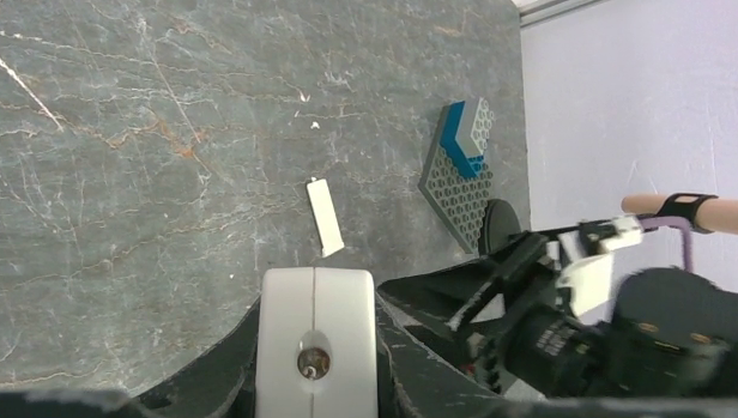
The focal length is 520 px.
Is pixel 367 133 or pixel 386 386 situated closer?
pixel 386 386

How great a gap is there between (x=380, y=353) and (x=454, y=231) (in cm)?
52.0

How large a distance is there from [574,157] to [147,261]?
2.438 ft

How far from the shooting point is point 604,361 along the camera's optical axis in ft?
1.03

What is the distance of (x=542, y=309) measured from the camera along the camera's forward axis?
0.36 meters

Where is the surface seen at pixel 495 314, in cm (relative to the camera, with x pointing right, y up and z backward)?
(8.9, -7.6, -37.4)

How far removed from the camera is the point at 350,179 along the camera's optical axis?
0.47 meters

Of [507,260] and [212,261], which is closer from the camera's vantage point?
[212,261]

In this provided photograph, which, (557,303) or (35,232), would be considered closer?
(35,232)

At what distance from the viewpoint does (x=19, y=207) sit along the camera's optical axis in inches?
9.58

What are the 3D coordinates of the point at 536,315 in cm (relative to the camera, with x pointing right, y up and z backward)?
(11.4, -7.4, -36.0)

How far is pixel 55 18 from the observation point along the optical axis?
0.890ft

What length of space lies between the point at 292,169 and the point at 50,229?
190 millimetres

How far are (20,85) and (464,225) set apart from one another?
47.5 centimetres

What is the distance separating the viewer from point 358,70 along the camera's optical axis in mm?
498

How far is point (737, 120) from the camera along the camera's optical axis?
75.0 centimetres

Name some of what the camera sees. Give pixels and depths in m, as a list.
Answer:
- remote control (315,373): 0.091 m

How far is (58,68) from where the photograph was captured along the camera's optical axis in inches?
10.57
